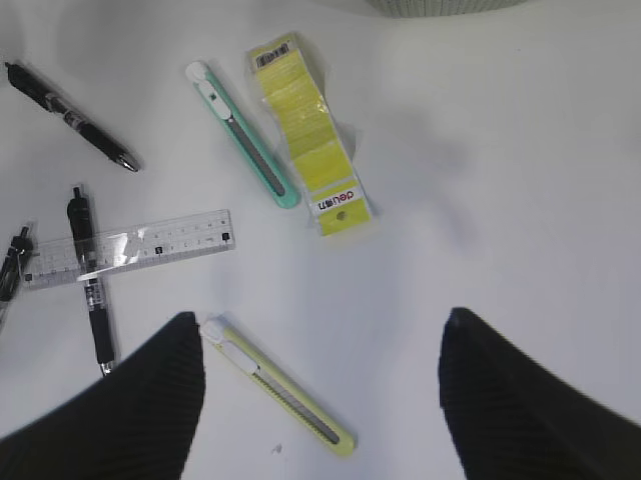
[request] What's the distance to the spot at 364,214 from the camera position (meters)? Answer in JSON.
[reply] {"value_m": 0.332}
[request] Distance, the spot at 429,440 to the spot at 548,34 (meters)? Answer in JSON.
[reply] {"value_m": 0.275}
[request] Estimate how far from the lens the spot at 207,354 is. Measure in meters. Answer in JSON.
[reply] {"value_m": 0.350}
